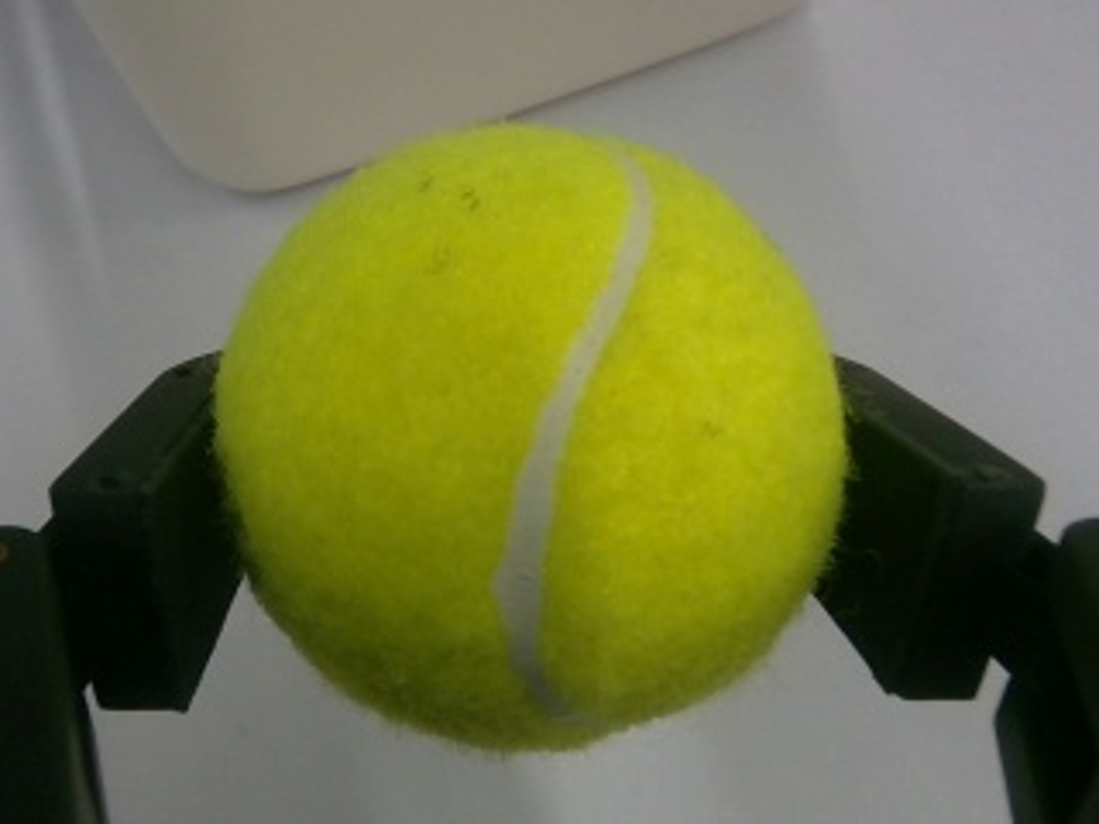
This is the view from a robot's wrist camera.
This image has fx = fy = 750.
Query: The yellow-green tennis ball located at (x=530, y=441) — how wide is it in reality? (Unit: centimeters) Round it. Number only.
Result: 6
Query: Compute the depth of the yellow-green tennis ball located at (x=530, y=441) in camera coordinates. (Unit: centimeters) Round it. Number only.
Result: 6
